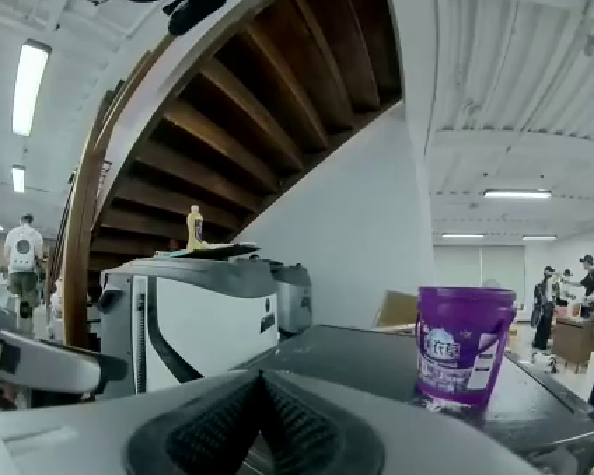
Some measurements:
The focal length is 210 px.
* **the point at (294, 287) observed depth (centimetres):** 127.5
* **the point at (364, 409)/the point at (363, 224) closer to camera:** point at (364, 409)
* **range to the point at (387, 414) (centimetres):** 6.0
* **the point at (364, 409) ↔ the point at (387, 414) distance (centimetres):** 0.8
